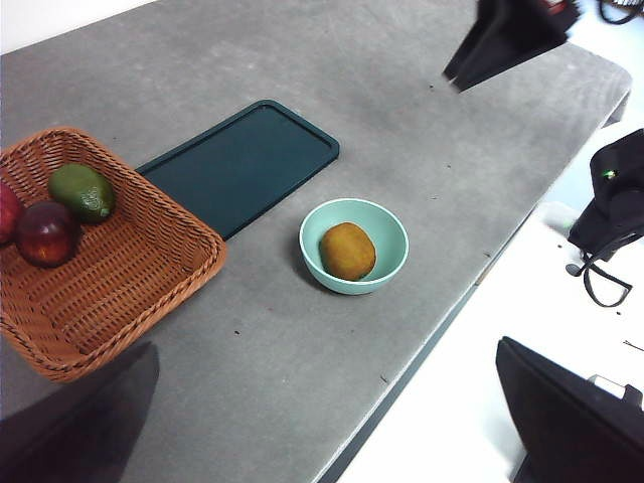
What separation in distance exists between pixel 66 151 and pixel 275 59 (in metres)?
0.39

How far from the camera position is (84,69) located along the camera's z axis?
2.373 feet

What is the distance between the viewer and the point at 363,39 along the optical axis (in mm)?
864

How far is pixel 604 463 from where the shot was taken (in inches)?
3.18

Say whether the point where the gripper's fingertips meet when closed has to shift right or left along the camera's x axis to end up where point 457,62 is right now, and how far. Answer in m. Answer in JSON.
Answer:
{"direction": "right", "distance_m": 0.107}

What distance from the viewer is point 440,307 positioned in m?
0.52

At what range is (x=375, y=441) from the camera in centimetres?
42.6

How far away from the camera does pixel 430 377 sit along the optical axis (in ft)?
1.53

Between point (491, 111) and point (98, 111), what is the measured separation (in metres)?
0.61

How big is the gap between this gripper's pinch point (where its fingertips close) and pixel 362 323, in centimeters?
38.1

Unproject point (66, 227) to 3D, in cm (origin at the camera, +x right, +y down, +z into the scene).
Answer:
(-26.8, -1.4, 46.9)

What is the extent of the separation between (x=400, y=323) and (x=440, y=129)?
358 millimetres

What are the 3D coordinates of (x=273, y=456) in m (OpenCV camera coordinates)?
(-0.050, 0.190, 0.407)

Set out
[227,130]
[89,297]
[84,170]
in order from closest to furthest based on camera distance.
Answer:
1. [89,297]
2. [84,170]
3. [227,130]

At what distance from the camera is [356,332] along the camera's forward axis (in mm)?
490

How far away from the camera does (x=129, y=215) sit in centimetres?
53.0

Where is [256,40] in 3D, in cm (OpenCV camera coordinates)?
(-13.2, -36.2, 82.5)

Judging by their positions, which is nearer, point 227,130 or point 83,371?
point 83,371

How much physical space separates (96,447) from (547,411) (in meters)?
0.10

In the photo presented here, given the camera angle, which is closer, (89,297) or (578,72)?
(89,297)

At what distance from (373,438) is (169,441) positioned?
18.4 centimetres

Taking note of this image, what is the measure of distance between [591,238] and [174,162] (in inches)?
21.28

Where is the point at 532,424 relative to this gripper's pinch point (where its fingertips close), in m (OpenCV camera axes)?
(0.045, 0.012, -0.020)

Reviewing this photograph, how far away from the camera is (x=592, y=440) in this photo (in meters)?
0.08

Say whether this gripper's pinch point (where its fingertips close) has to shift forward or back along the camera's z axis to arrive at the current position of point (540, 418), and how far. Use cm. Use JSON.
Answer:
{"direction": "back", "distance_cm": 2.3}

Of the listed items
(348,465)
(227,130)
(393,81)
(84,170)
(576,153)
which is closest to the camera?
(348,465)

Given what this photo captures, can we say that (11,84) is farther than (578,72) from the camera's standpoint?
No
